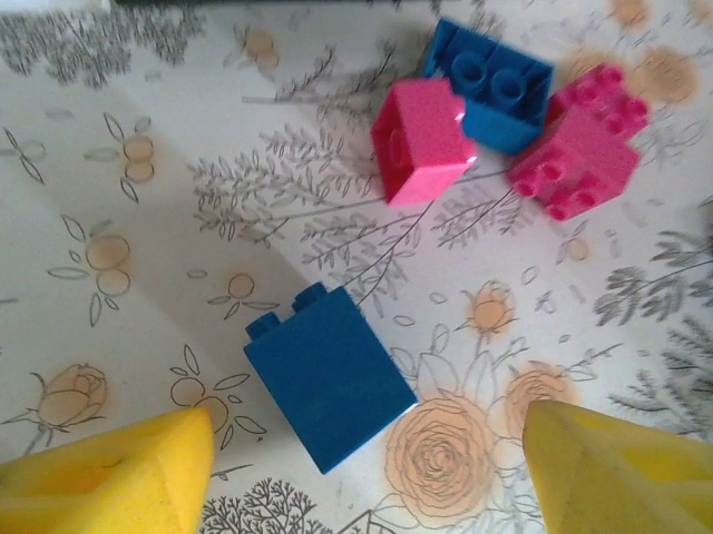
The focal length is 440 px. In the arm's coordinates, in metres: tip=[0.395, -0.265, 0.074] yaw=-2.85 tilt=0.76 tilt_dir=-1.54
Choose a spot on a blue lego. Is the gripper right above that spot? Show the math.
Blue lego: at (328, 372)
Going straight down, the gripper lands at: (350, 420)
Error right in the picture ≈ -0.006 m
Error up in the picture ≈ 0.012 m
Picture right, in the arm's axes = (cos(yaw), sin(yaw)) = (cos(-2.85), sin(-2.85)) = (-0.958, -0.287)
Picture up, in the arm's axes = (-sin(yaw), cos(yaw)) = (0.287, -0.958)
Move = error right * picture right + error up * picture up = -0.006 * (-0.958, -0.287) + 0.012 * (0.287, -0.958) = (0.009, -0.010) m
New position = tip + move = (0.395, -0.265) + (0.009, -0.010) = (0.404, -0.275) m
Distance to move = sqrt(0.009^2 + (-0.010)^2) = 0.013 m
Lined up (within 0.02 m)? 0.013 < 0.02, so yes
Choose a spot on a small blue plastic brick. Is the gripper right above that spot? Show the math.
Small blue plastic brick: at (504, 83)
Going straight down, the gripper lands at: (350, 420)
Error right in the picture ≈ 0.061 m
Error up in the picture ≈ 0.115 m
Picture right, in the arm's axes = (cos(yaw), sin(yaw)) = (cos(-2.85), sin(-2.85)) = (-0.958, -0.287)
Picture up, in the arm's axes = (-sin(yaw), cos(yaw)) = (0.287, -0.958)
Move = error right * picture right + error up * picture up = 0.061 * (-0.958, -0.287) + 0.115 * (0.287, -0.958) = (-0.025, -0.128) m
New position = tip + move = (0.395, -0.265) + (-0.025, -0.128) = (0.370, -0.393) m
Distance to move = sqrt((-0.025)^2 + (-0.128)^2) = 0.130 m
Lined up (within 0.02 m)? 0.130 >= 0.02, so no
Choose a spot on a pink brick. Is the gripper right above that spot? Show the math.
Pink brick: at (425, 150)
Going straight down, the gripper lands at: (350, 420)
Error right in the picture ≈ 0.024 m
Error up in the picture ≈ 0.079 m
Picture right, in the arm's axes = (cos(yaw), sin(yaw)) = (cos(-2.85), sin(-2.85)) = (-0.958, -0.287)
Picture up, in the arm's axes = (-sin(yaw), cos(yaw)) = (0.287, -0.958)
Move = error right * picture right + error up * picture up = 0.024 * (-0.958, -0.287) + 0.079 * (0.287, -0.958) = (0.000, -0.083) m
New position = tip + move = (0.395, -0.265) + (0.000, -0.083) = (0.395, -0.348) m
Distance to move = sqrt(0.000^2 + (-0.083)^2) = 0.083 m
Lined up (within 0.02 m)? 0.083 >= 0.02, so no
